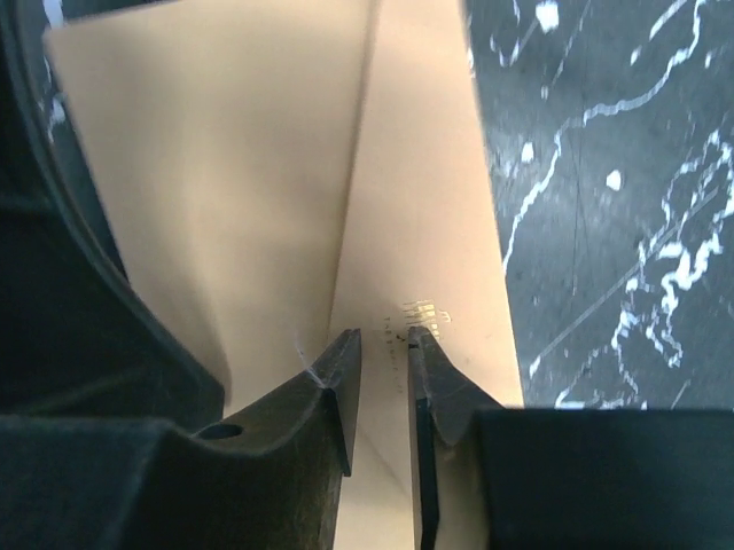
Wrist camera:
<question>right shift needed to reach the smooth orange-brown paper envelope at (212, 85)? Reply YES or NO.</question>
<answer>NO.</answer>
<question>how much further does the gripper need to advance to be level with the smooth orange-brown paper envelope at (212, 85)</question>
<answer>1.7 inches.</answer>
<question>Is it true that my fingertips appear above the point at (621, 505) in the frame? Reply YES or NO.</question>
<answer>YES.</answer>
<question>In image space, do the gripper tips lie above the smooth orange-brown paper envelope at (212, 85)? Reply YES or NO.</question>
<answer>NO.</answer>
